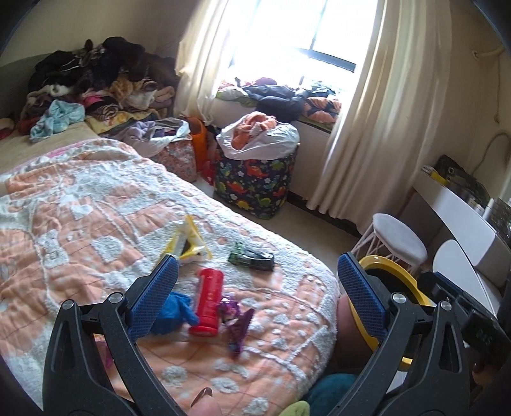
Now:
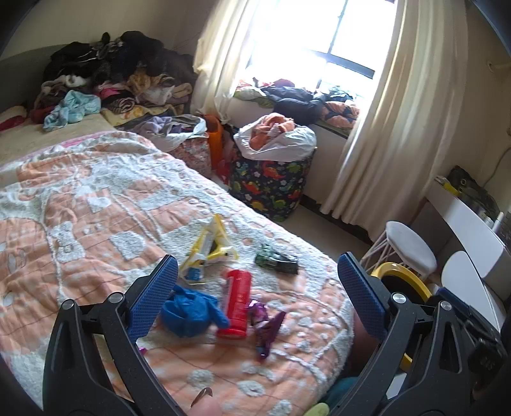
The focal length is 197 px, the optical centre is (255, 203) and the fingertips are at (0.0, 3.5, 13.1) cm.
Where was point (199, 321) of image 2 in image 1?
[170, 319]
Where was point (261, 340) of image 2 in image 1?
[233, 337]
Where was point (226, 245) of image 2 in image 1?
[199, 245]
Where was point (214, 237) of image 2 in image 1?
[187, 238]
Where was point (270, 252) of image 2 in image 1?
[243, 250]
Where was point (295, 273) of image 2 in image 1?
[270, 270]
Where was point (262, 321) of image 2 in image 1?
[233, 318]
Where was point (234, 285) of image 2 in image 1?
[205, 283]
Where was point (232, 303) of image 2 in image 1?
[202, 301]
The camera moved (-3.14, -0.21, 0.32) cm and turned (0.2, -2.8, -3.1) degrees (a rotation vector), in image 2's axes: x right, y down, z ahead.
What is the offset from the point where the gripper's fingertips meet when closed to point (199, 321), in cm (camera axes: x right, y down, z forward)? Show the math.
In image 1: (170, 319)
Lens distortion: too large to triangulate
Estimated depth ≈ 17.0 cm
Right of the camera ≈ -5.7 cm
Down from the camera ≈ 12.1 cm
From the fingertips = (right, down, depth) − fingertips = (-5.7, 12.1, 17.0) − (0.0, 3.5, 13.1) = (-5.7, 8.6, 3.9) cm
Between the fingers? no
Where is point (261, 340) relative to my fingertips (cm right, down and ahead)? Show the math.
In image 1: (233, 337)
Lens distortion: too large to triangulate
Estimated depth ≈ 18.4 cm
Right of the camera ≈ 0.7 cm
Down from the camera ≈ 15.3 cm
From the fingertips = (right, down, depth) − fingertips = (0.7, 15.3, 18.4) − (0.0, 3.5, 13.1) = (0.7, 11.8, 5.3) cm
Between the fingers? no
